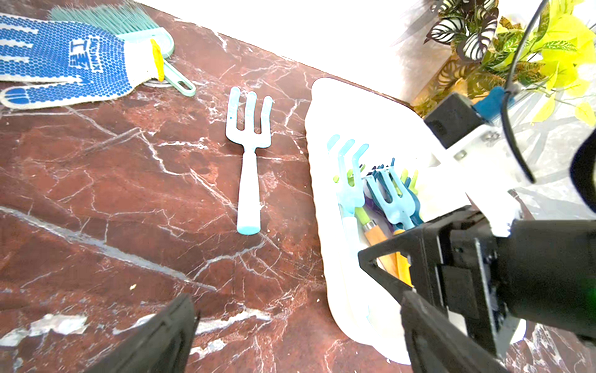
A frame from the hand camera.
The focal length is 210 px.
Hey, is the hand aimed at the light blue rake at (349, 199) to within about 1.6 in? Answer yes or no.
no
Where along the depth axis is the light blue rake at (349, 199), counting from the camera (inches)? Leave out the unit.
10.8
